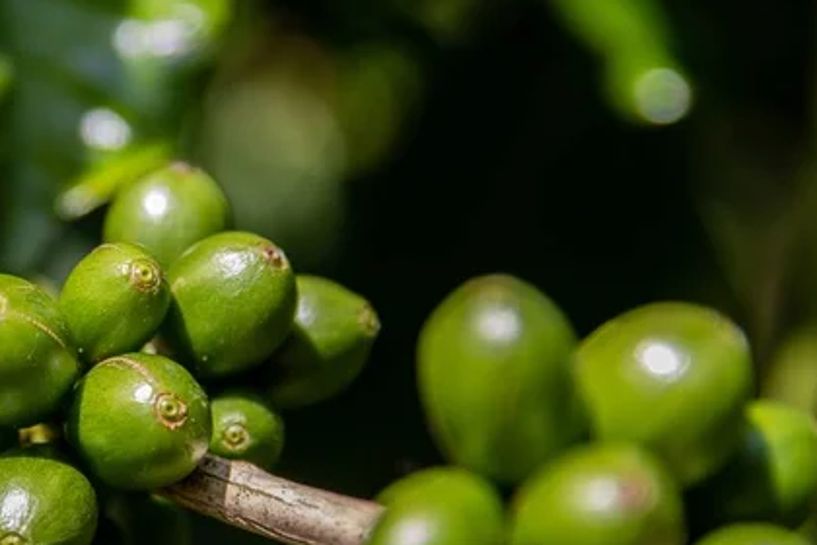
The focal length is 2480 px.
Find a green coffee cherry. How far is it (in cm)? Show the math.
Pixel: (498, 378)
Edge pixels: (483, 277), (514, 483)
Size in pixels = √((514 - 483)² + (483 - 277)²) = 208 px
Actual size ≈ 1.7 cm
Distance from the camera = focal length × actual size / size in pixels = 2480 × 1.7 / 208 = 20.3 cm
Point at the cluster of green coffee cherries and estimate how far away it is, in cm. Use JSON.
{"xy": [96, 419], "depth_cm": 19.5}
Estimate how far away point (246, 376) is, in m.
0.21
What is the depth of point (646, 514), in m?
0.19
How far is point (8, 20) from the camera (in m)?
0.27
